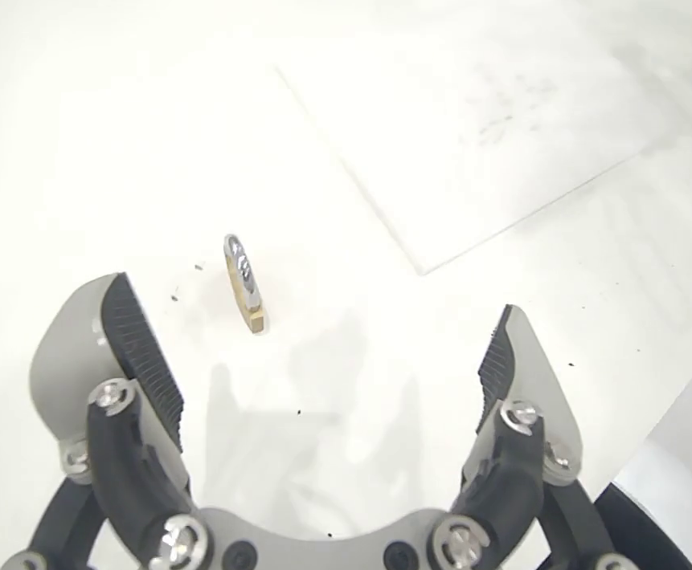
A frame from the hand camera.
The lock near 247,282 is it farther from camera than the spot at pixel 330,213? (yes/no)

no

